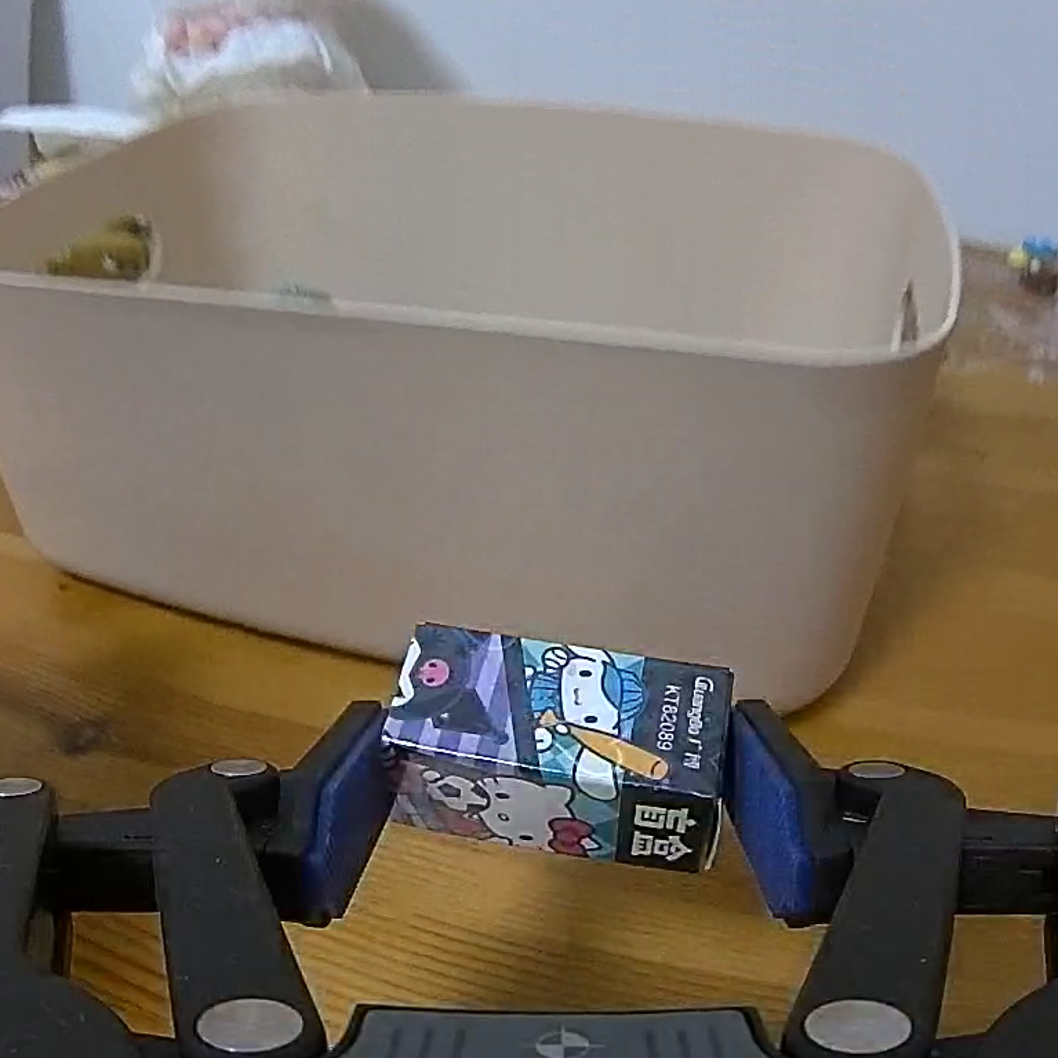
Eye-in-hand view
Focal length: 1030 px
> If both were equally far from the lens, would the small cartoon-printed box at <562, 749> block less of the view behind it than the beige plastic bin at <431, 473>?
Yes.
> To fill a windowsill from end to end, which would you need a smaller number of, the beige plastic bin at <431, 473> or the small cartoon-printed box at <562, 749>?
The beige plastic bin.
